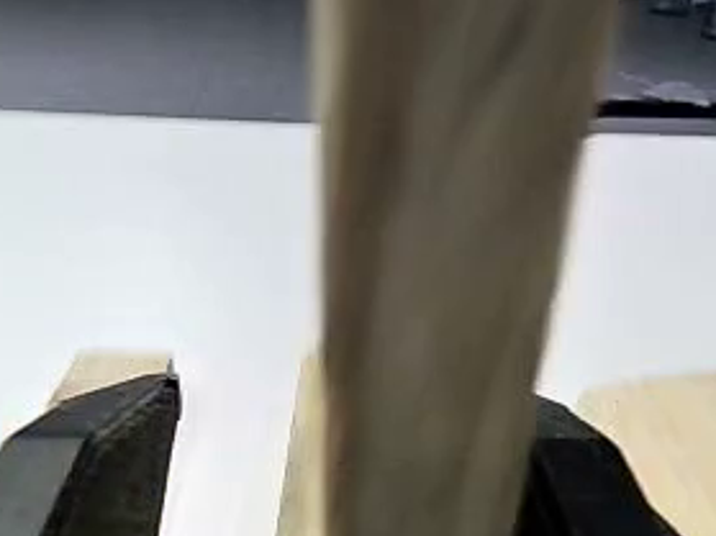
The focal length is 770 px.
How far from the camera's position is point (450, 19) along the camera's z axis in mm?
53

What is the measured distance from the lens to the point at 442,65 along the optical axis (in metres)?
0.054

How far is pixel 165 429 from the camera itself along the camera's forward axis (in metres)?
0.087

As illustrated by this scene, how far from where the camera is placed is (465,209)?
57 mm

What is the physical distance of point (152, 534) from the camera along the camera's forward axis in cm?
8.3

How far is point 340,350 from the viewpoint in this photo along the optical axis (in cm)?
6.1

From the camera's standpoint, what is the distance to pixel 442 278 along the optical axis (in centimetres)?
5.7
